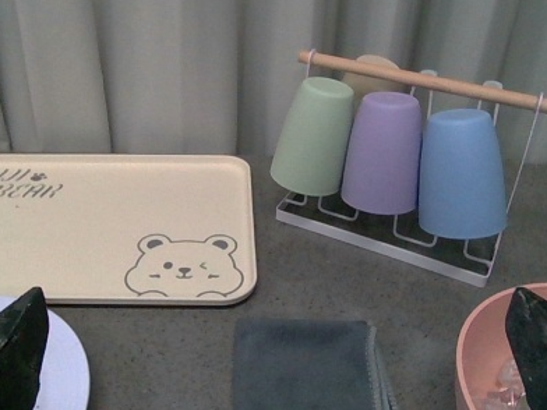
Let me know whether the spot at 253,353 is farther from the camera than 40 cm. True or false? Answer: True
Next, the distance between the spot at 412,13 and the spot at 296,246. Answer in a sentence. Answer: The segment joining the spot at 412,13 and the spot at 296,246 has a length of 34.2 cm.
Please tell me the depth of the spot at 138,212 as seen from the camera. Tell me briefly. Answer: The spot at 138,212 is at a depth of 64.7 cm.
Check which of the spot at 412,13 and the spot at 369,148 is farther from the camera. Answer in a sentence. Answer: Of the spot at 412,13 and the spot at 369,148, the one with the larger depth is the spot at 412,13.
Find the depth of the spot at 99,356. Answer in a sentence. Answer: Looking through the camera, the spot at 99,356 is about 46.6 cm away.
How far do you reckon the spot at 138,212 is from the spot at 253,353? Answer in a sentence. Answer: Measured in 3D, the distance from the spot at 138,212 to the spot at 253,353 is 25.4 cm.
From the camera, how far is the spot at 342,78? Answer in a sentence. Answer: Relative to the camera, the spot at 342,78 sits at a depth of 61.5 cm.
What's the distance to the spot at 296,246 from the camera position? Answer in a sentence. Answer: The spot at 296,246 appears at a camera distance of 61.6 cm.
